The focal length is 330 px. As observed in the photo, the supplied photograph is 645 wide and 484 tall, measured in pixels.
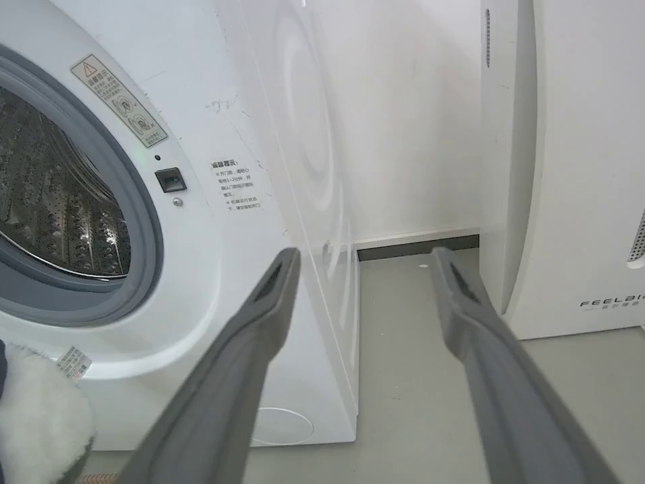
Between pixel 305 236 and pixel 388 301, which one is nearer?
pixel 305 236

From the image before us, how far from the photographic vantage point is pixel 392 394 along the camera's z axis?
59.9cm

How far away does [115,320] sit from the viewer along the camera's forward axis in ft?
1.471

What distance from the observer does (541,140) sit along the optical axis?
0.392m

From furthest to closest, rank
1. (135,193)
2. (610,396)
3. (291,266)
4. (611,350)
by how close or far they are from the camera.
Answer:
1. (611,350)
2. (610,396)
3. (135,193)
4. (291,266)

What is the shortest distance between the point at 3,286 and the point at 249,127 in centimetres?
43.6

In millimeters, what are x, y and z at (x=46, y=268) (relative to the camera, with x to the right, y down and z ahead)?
(-410, 40, 527)

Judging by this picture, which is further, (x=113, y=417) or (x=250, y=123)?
(x=113, y=417)

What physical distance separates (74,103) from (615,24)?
54.0cm

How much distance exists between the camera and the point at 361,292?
2.837ft

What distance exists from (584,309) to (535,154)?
12.35 inches

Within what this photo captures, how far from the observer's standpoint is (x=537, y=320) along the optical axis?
565mm

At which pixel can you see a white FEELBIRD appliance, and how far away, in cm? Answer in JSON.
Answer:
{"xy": [629, 169], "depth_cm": 38.4}

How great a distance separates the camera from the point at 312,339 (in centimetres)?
39.7

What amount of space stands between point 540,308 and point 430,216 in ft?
1.249

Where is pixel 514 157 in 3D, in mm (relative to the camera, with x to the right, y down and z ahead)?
(277, -122, 447)

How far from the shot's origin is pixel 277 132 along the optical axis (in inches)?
12.63

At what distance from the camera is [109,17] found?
0.241 m
